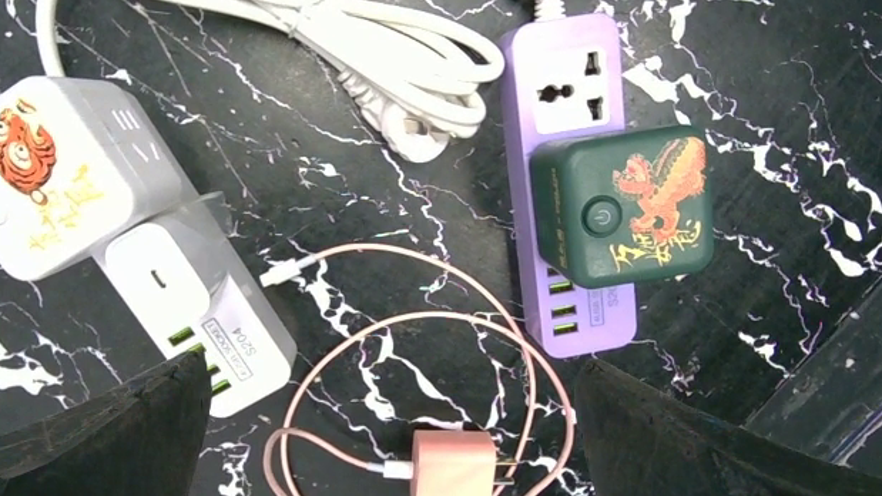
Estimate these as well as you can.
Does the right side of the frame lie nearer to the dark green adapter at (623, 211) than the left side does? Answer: yes
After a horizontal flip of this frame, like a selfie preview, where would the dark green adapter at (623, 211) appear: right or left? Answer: left
